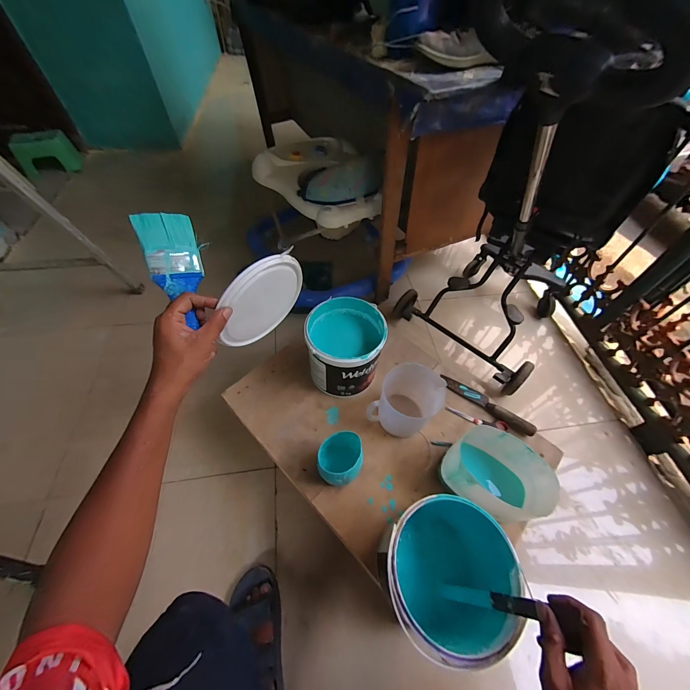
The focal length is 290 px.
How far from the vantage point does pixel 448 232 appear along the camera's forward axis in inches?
40.74

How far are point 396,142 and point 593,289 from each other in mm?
877

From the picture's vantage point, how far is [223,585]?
67.2 centimetres

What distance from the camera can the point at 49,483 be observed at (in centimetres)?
88.7

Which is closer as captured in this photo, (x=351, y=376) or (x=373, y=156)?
(x=351, y=376)

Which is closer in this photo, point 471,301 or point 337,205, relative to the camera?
point 337,205

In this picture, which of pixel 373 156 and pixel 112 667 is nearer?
pixel 112 667

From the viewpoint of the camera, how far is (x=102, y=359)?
0.982 meters

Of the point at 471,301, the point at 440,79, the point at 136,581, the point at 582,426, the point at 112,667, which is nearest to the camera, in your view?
the point at 112,667

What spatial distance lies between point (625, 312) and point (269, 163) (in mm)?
1278

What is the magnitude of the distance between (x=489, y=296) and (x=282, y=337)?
0.884 meters

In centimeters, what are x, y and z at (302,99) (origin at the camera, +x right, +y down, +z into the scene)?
(-24.6, -140.9, 167.8)

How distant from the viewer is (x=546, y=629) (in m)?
0.326

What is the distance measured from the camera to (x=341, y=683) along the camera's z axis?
60.7 centimetres

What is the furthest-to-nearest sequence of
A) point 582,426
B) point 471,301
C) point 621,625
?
1. point 471,301
2. point 582,426
3. point 621,625

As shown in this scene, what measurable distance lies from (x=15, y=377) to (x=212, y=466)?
0.825 m

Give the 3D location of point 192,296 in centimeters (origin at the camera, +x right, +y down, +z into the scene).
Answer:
(-20.0, -6.3, 38.2)

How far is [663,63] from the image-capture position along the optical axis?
25.5 cm

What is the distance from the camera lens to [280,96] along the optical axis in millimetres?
1666

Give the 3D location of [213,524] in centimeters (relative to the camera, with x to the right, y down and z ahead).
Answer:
(-33.2, 45.3, 74.0)

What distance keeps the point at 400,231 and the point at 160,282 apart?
76.8 cm

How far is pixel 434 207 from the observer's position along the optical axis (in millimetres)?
937

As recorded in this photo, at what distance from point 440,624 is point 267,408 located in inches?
20.18
